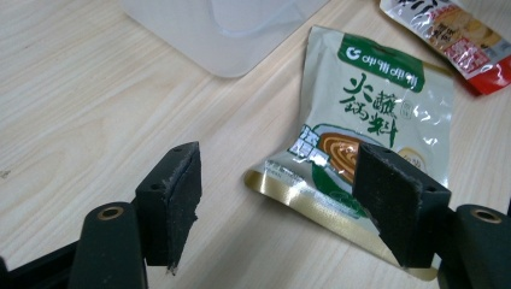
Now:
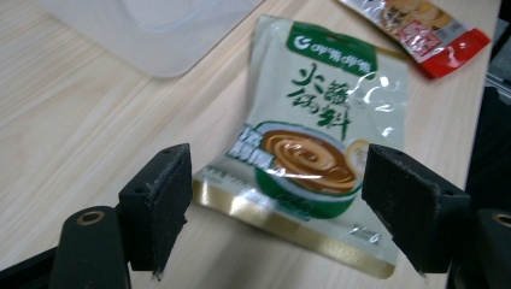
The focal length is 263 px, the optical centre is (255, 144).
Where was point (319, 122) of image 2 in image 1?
[369, 128]
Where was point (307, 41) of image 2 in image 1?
[358, 52]
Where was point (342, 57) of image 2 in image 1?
[391, 69]
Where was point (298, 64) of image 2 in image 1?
[349, 73]
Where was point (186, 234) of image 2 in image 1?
[245, 219]
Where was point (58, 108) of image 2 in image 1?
[133, 99]
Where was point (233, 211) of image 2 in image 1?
[289, 202]
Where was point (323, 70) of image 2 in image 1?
[372, 80]
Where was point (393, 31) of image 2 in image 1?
[440, 47]
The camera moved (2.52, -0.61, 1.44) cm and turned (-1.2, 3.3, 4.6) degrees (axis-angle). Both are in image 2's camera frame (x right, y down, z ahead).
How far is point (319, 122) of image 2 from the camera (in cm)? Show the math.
In image 1: (369, 128)
Lens distortion: small
With the camera's turn undone = (369, 128) rotated by (1.2, -3.3, -4.6) degrees = (350, 115)
Shift in x = 350 - 319 = 31 px
Pixels from centre = 350 - 255 = 95 px
Depth = (focal length * move right - pixels from centre * move ahead) / shift = (263 * 2.52 - 95 * 1.44) / 31 = (662.76 - 136.8) / 31 = 525.96 / 31 = 17.0 cm
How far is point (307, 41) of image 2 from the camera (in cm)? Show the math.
In image 1: (358, 52)
Lens distortion: small
With the camera's turn undone = (358, 52) rotated by (1.2, -3.3, -4.6) degrees = (334, 40)
Shift in x = 334 - 307 = 27 px
Pixels from centre = 334 - 255 = 79 px
Depth = (focal length * move right - pixels from centre * move ahead) / shift = (263 * 2.52 - 79 * 1.44) / 27 = (662.76 - 113.76) / 27 = 549 / 27 = 20.3 cm
